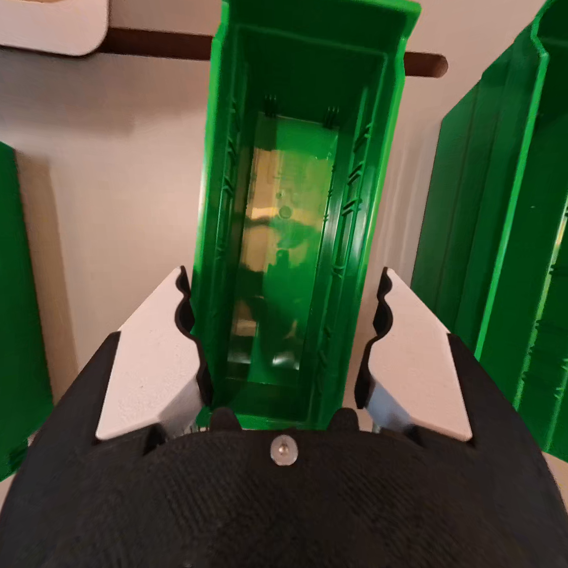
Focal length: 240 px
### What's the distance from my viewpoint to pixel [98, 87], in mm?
214 millimeters.

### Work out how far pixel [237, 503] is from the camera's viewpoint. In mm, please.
43 millimeters.

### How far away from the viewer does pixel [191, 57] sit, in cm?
21.4 centimeters.

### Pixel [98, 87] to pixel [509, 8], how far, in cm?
37.9 centimeters.

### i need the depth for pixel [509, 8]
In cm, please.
21.6 centimeters.

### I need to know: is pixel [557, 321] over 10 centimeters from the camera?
Yes.

